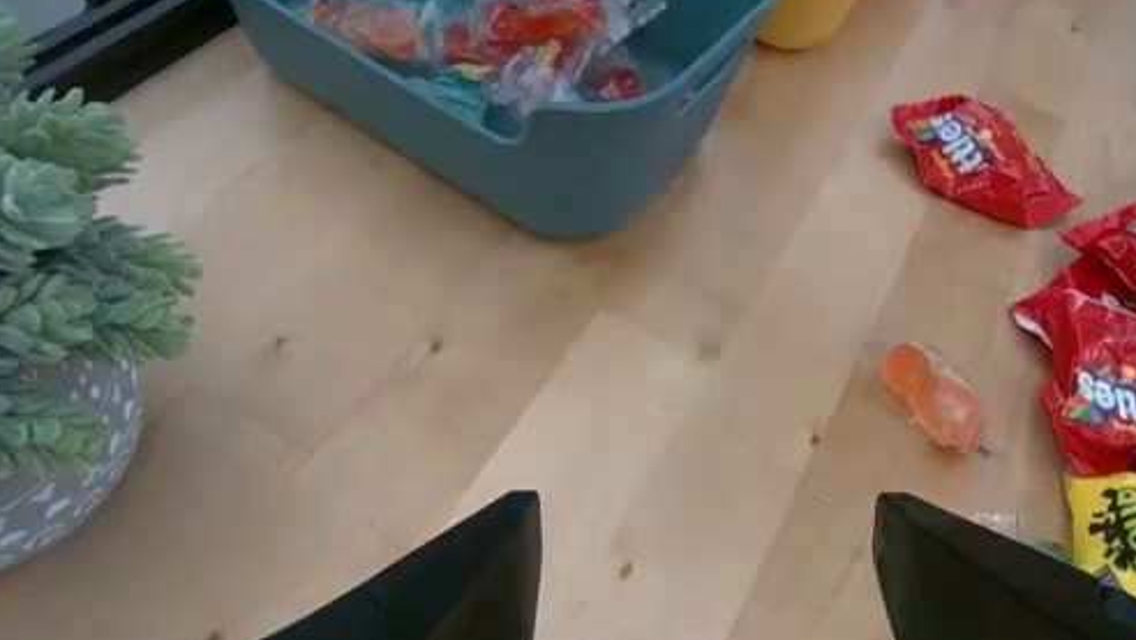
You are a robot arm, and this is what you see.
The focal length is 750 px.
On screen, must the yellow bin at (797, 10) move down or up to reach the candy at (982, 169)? Down.
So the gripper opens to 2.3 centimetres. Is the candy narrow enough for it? No.
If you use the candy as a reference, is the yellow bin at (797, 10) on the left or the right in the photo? Left.
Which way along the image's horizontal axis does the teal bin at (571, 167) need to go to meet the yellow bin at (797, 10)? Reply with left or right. Right.
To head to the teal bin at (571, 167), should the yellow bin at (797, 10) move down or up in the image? Down.
